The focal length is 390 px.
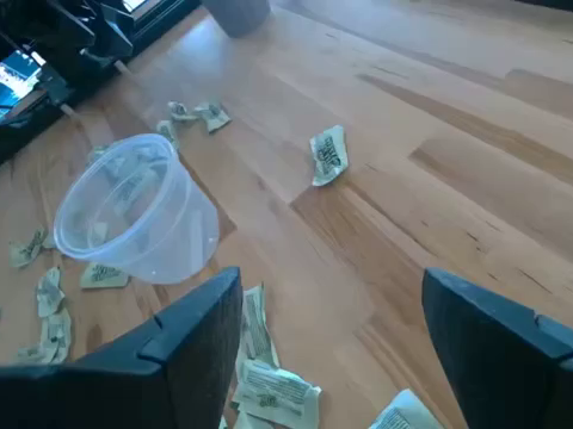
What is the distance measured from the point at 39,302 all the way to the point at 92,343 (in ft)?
0.307

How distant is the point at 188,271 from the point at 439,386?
0.668ft

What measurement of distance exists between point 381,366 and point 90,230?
23.2 cm

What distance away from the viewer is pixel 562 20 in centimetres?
30.3

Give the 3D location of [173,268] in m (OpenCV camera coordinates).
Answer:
(-0.087, 0.042, 0.305)

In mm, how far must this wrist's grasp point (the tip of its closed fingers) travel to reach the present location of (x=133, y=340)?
59

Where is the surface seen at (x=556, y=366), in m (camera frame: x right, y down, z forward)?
(0.041, 0.023, 0.057)

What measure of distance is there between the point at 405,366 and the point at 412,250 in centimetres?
7.4

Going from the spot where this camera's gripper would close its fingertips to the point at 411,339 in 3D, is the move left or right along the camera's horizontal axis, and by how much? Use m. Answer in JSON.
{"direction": "right", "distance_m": 0.058}

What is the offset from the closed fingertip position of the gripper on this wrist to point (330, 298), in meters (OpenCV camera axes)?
(0.015, 0.037, 0.151)

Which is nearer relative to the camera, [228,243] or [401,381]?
[401,381]

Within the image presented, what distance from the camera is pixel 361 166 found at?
31.0 cm

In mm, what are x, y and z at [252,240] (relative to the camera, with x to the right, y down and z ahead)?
(-27, 21, 317)

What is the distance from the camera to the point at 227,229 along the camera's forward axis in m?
0.335

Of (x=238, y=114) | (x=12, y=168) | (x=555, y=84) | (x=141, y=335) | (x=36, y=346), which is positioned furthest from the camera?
(x=12, y=168)

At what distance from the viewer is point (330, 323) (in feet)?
0.818

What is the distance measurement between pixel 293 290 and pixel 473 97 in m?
0.206

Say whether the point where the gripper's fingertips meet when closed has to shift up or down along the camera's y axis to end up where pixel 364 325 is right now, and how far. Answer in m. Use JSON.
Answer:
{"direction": "down", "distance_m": 0.050}

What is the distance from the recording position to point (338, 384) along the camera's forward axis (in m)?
0.227

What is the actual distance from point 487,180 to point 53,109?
0.636 meters

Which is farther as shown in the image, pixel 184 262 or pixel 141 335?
pixel 184 262

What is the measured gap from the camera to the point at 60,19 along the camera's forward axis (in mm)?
399

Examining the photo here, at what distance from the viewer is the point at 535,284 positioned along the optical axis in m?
0.210

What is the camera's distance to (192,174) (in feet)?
1.303

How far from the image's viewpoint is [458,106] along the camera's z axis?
301mm

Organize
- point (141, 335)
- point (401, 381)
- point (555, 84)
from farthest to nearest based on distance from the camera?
1. point (555, 84)
2. point (401, 381)
3. point (141, 335)

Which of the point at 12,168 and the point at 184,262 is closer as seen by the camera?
the point at 184,262
